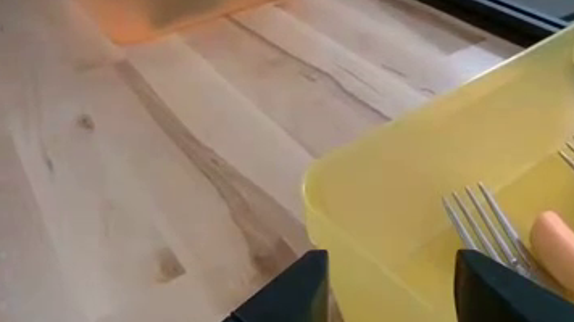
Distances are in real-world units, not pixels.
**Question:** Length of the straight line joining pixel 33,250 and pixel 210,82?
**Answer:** 16 cm.

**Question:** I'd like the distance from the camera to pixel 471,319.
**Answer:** 9 cm.

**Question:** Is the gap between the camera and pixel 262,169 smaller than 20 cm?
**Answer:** No.

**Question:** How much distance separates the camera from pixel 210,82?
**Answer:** 37 cm.

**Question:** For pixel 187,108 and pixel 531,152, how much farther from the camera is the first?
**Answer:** 10 cm.

